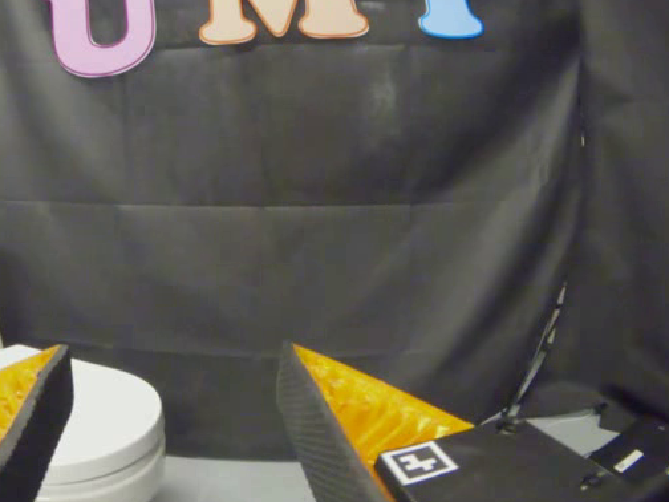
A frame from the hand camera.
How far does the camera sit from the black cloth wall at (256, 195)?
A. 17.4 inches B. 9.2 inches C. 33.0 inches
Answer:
C. 33.0 inches
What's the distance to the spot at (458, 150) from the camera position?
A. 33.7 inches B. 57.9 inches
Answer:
A. 33.7 inches
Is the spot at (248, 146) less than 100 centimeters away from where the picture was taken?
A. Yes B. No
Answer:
A. Yes
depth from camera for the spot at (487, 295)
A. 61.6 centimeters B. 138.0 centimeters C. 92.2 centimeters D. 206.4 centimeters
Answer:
C. 92.2 centimeters
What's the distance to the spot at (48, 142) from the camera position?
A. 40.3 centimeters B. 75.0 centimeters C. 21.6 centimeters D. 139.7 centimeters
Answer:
B. 75.0 centimeters
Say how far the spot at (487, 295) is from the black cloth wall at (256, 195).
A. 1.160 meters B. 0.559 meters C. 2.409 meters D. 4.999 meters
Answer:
B. 0.559 meters
